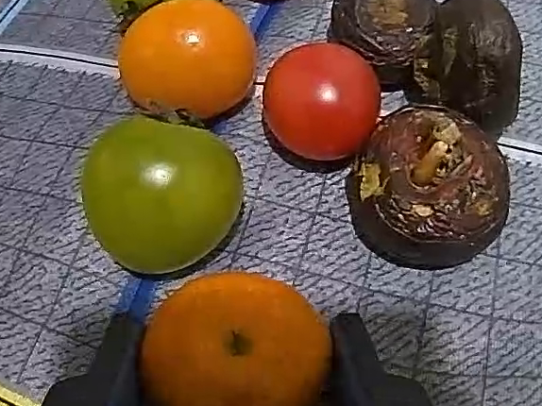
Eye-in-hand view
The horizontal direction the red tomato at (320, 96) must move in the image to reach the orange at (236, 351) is left.
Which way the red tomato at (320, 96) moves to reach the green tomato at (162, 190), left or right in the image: left.
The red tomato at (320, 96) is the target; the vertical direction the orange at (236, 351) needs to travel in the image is up.
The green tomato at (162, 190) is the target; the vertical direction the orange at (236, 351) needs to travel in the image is up.
